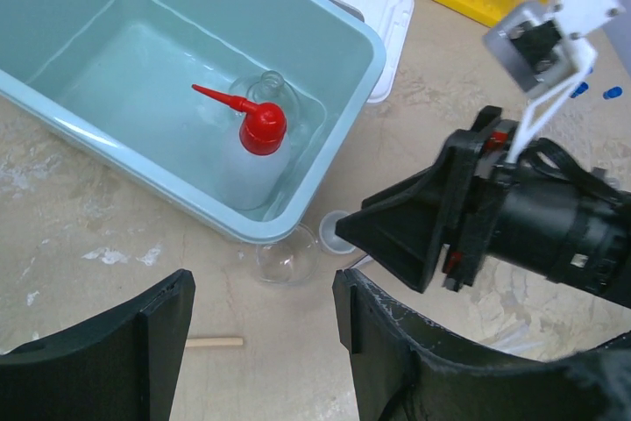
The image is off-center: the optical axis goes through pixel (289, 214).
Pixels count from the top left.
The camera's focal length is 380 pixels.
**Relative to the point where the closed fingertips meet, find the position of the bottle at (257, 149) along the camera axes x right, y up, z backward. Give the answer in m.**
(-0.017, 0.074, -0.139)

